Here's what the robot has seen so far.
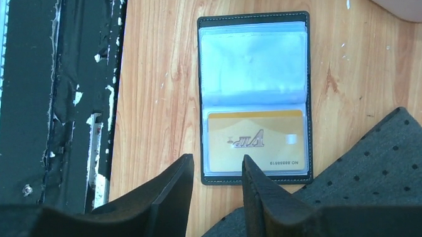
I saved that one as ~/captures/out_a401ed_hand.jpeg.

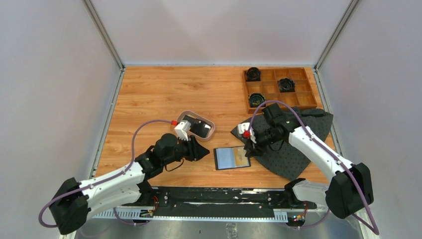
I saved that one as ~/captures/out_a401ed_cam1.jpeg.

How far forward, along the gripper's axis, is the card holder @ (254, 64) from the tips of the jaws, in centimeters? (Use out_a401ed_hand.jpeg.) 11.9cm
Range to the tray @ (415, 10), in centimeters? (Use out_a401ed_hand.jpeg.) 21.9cm
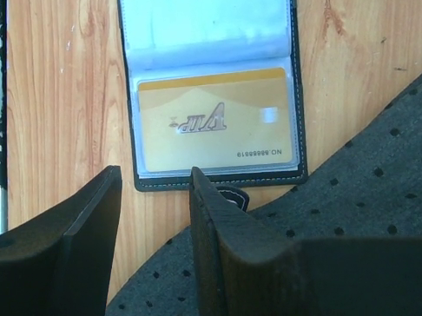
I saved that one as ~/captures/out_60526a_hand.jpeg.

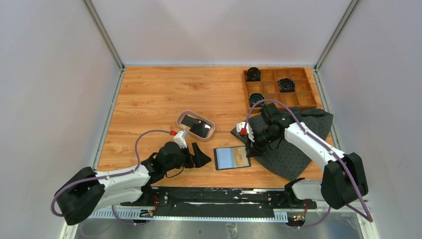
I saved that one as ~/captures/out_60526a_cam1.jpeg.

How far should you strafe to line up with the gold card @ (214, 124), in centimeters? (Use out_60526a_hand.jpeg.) 3.4cm right
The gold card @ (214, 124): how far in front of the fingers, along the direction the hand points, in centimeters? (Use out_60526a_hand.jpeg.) 6.0cm
